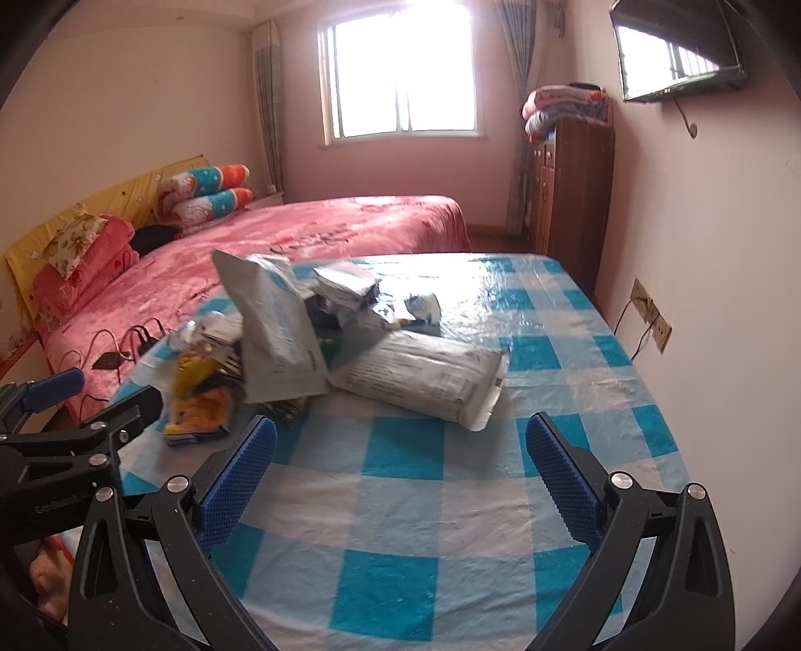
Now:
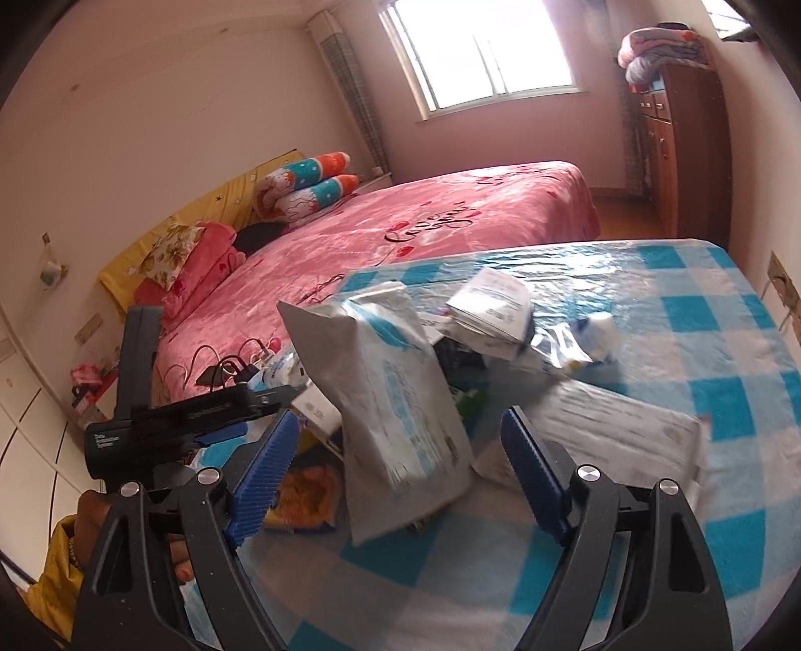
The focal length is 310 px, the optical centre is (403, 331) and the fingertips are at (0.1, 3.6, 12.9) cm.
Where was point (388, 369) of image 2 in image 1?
[275, 297]
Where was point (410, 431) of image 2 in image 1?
[285, 335]
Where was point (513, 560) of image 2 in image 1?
[361, 438]
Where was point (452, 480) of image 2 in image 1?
[312, 380]
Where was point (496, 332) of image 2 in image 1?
[345, 289]
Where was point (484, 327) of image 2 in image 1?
[338, 285]
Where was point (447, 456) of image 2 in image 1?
[308, 361]
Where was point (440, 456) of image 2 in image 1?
[304, 358]
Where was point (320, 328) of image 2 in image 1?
[237, 262]
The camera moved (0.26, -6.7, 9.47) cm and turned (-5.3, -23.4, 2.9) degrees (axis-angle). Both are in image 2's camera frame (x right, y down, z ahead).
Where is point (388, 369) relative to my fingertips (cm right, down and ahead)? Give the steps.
In image 1: (275, 297)
Lens distortion: small
Corrected for the turn = (275, 297) rotated by (5.3, 23.4, -2.9) degrees = (405, 274)
Parallax in y = 274 - 369 = -95 px
Pixels from centre = 274 - 331 = -57 px
Depth = (focal length · move down - pixels from centre · move ahead) / parallax = (310 · (-6.7) - (-57) · 9.47) / (-95) = (-2077 - (-539.79)) / (-95) = -1537.21 / (-95) = 16.2 cm
Right of the camera = (x - centre x) · depth / focal length = (388 - 403) · 16.2 / 310 = -0.8 cm
Down from the camera = (y - centre y) · depth / focal length = (369 - 331) · 16.2 / 310 = 2.0 cm
Offset = (right, down, depth) - fingertips = (-0.8, 2.0, 16.2) - (0.1, 3.6, 12.9) = (-0.9, -1.6, 3.3) cm
Between the fingers? no
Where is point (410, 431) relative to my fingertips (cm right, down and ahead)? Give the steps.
In image 1: (285, 335)
Lens distortion: small
Corrected for the turn = (285, 335) rotated by (5.3, 23.4, -2.9) degrees = (416, 309)
Parallax in y = 309 - 431 = -122 px
Pixels from centre = 309 - 331 = -22 px
Depth = (focal length · move down - pixels from centre · move ahead) / parallax = (310 · (-6.7) - (-22) · 9.47) / (-122) = (-2077 - (-208.34)) / (-122) = -1868.66 / (-122) = 15.3 cm
Right of the camera ≈ 0.4 cm
Down from the camera ≈ 5.1 cm
Offset = (right, down, depth) - fingertips = (0.4, 5.1, 15.3) - (0.1, 3.6, 12.9) = (0.3, 1.5, 2.4) cm
Between the fingers? no
